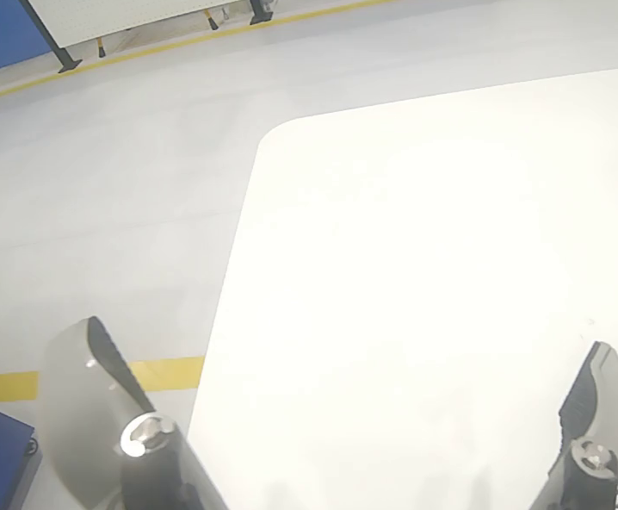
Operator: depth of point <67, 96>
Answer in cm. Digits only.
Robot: 299.8
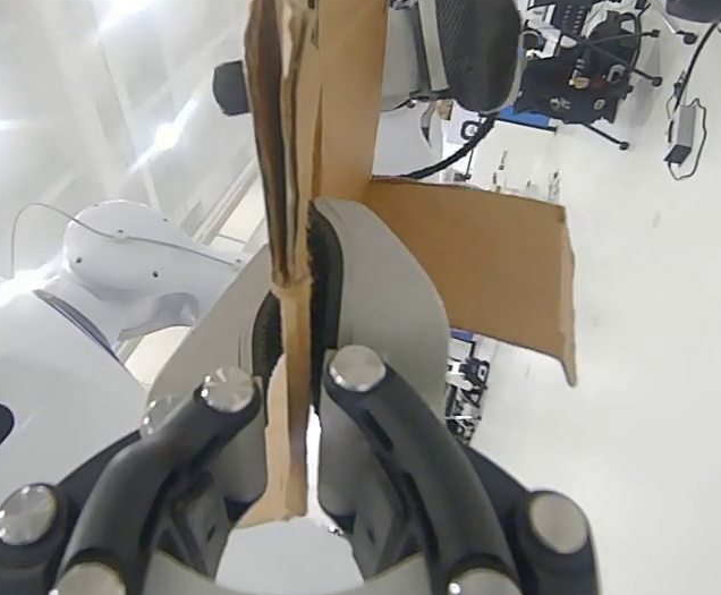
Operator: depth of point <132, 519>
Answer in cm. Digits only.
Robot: 6.6
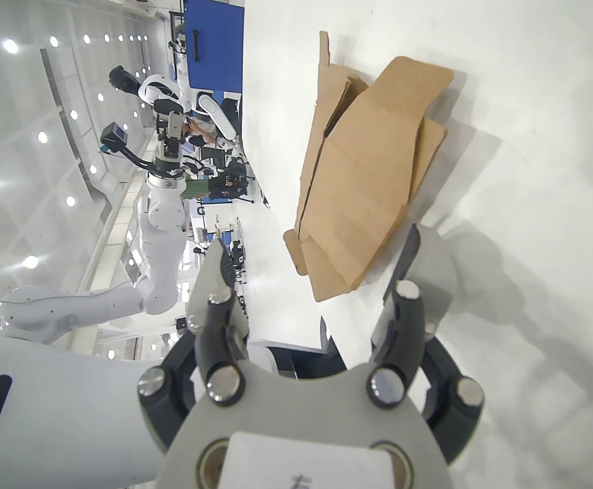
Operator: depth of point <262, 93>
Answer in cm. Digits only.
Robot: 39.0
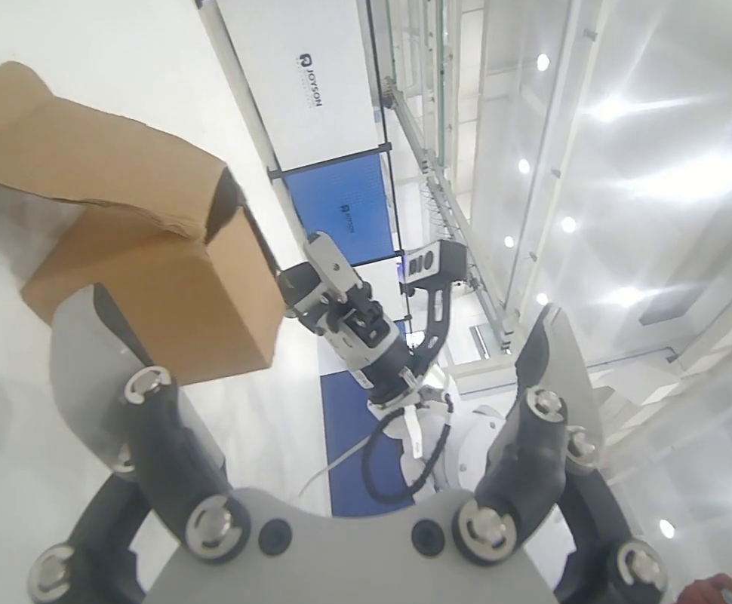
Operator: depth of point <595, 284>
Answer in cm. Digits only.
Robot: 581.7
